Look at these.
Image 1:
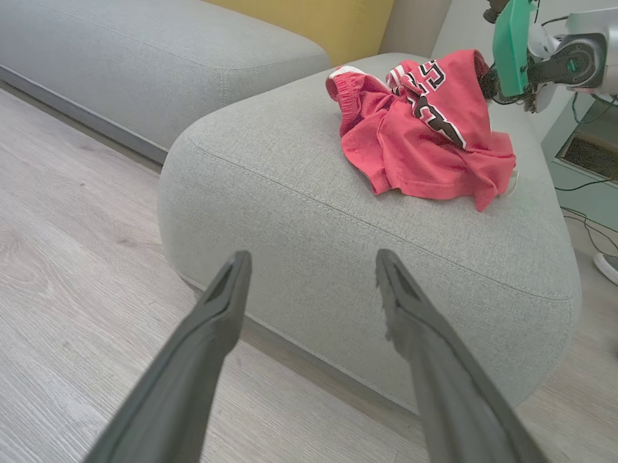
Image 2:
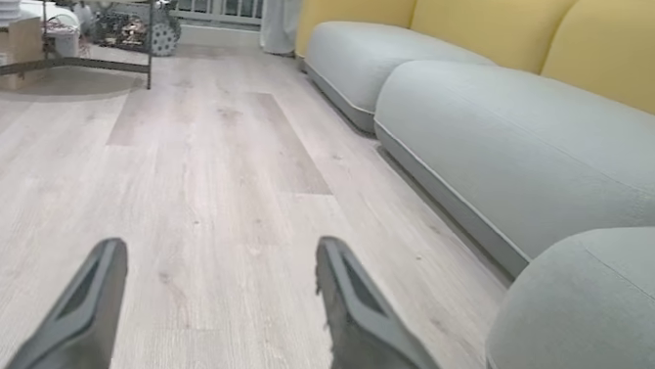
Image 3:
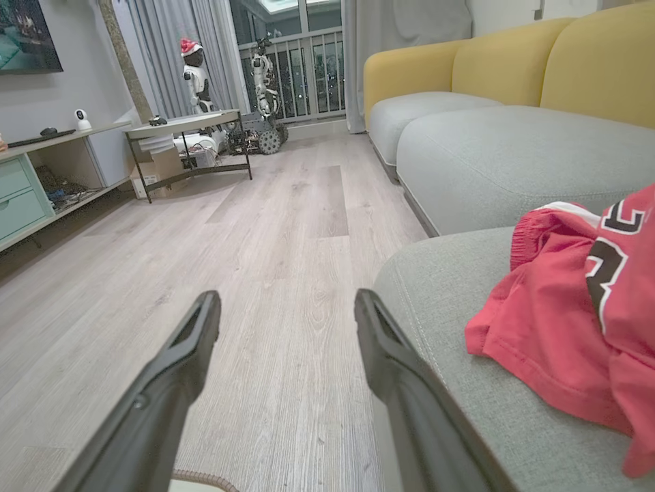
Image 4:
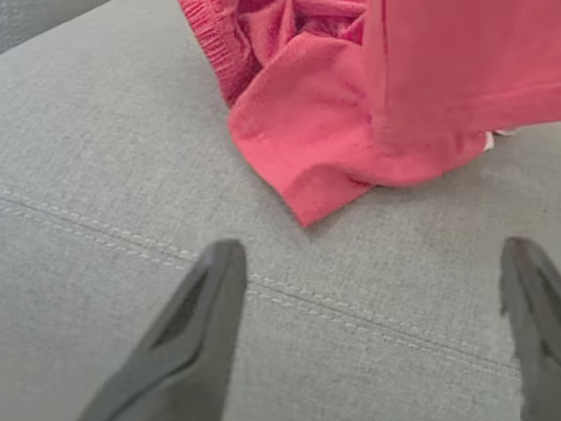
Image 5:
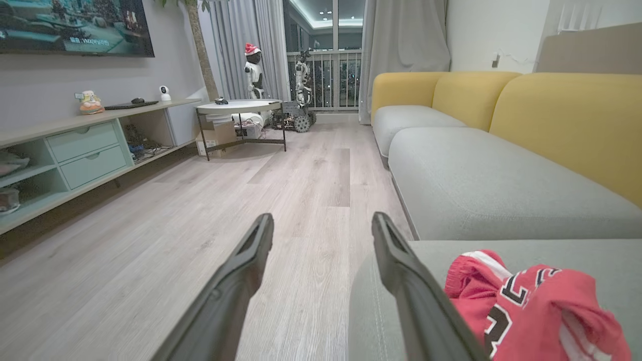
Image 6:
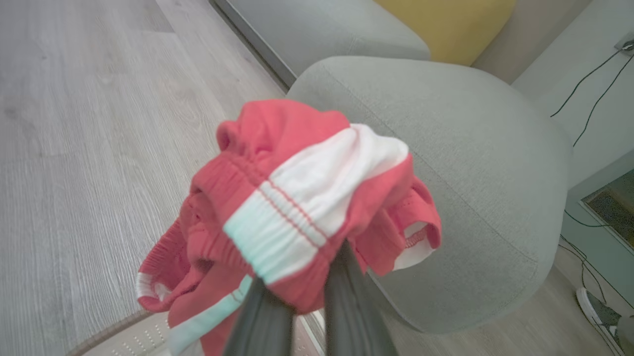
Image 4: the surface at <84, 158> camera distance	0.393 metres
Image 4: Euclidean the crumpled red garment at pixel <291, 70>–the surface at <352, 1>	0.056 metres
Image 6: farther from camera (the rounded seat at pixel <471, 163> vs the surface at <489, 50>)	the surface at <489, 50>
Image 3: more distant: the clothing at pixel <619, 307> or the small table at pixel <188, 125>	the small table
